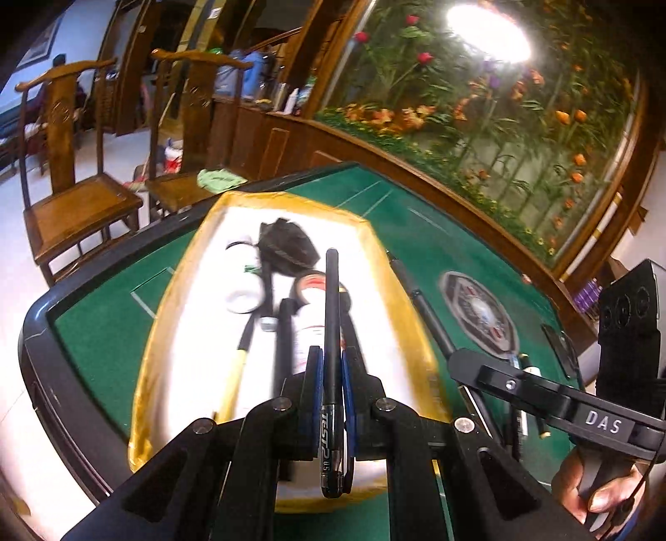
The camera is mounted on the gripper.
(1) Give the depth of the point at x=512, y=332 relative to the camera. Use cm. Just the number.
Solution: 37.0
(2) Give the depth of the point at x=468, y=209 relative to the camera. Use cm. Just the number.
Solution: 116.5
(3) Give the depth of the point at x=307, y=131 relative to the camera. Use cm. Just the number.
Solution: 128.4
